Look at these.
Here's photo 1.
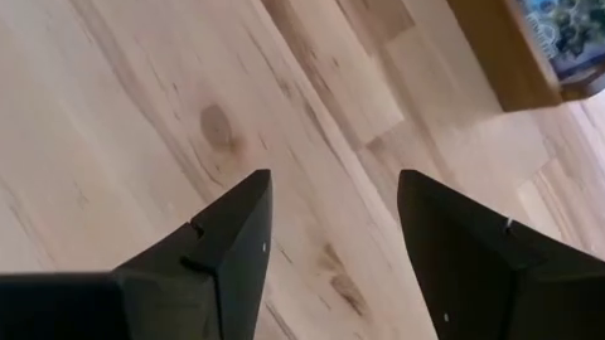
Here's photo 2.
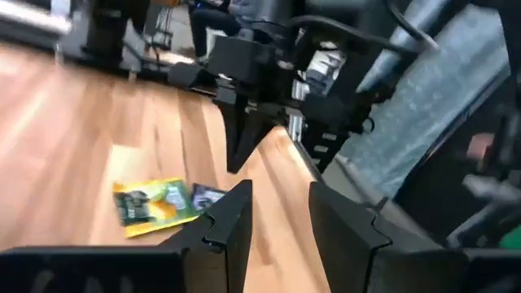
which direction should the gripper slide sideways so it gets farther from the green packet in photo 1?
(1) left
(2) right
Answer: (1)
